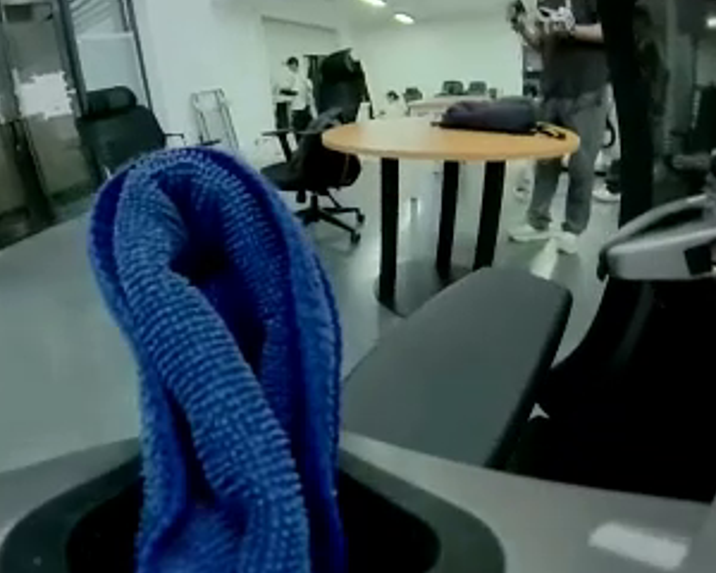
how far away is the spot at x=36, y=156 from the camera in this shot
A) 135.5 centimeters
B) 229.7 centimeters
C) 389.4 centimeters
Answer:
B)
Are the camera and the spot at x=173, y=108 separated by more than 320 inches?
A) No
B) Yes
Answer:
A)
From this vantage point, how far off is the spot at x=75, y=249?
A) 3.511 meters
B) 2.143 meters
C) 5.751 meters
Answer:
B)
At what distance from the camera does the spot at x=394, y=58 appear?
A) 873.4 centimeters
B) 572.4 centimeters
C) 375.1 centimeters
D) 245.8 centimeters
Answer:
B)
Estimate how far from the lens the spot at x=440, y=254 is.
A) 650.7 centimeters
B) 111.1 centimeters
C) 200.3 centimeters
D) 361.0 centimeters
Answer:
C)
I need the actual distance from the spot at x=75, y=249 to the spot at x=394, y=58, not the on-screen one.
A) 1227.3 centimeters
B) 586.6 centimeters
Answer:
B)
